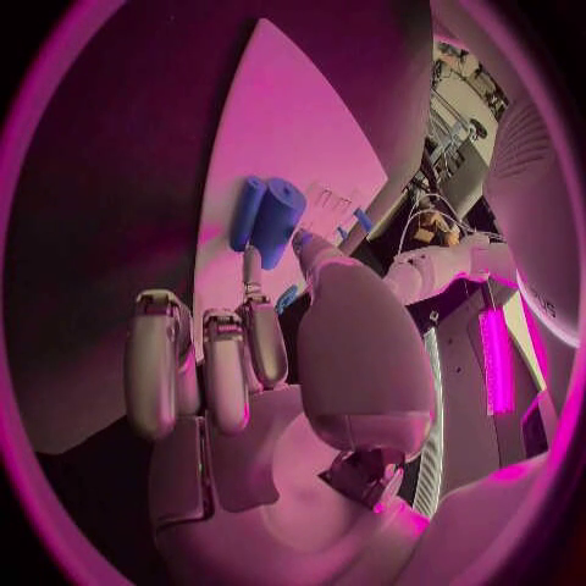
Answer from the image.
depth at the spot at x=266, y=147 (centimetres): 9.2
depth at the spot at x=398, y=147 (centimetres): 22.0
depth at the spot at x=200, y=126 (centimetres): 5.9
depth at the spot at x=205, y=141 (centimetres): 6.7
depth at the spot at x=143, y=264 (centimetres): 8.7
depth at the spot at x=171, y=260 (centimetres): 10.5
